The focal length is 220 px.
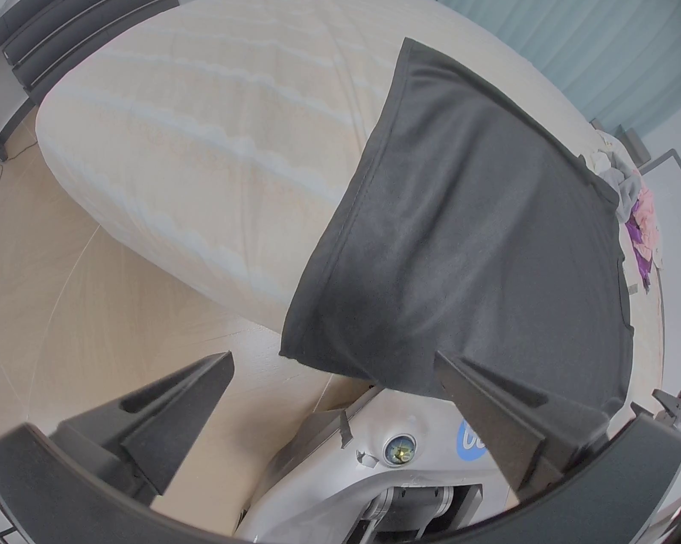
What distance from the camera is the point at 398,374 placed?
0.446ft

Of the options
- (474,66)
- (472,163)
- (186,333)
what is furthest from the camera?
(186,333)

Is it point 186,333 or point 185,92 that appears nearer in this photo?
point 185,92

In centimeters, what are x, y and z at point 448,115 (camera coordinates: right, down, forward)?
(12.1, -16.9, 19.5)

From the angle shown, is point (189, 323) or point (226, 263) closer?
point (226, 263)

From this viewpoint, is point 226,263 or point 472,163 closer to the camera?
point 226,263

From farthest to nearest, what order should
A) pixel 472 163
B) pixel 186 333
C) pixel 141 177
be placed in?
pixel 186 333
pixel 472 163
pixel 141 177

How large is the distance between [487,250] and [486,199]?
0.173 feet

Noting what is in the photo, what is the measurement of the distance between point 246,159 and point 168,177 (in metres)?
0.059

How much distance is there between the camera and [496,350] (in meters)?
0.151

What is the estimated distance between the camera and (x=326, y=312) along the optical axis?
0.429ft

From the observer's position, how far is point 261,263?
0.134 metres

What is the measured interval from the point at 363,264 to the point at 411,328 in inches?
1.99

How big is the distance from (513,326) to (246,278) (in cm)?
20.8

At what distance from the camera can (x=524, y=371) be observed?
0.157 metres

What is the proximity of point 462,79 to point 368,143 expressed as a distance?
0.257 m

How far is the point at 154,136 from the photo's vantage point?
0.400ft

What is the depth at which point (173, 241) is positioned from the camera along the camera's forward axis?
132 millimetres

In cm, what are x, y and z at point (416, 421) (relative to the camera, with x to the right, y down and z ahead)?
(10.9, 21.5, 28.2)

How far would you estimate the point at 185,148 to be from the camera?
0.417 feet

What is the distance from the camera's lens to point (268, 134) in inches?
5.67

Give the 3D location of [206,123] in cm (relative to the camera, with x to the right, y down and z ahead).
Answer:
(-10.4, -11.3, 13.3)

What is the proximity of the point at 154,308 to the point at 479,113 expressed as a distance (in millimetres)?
768
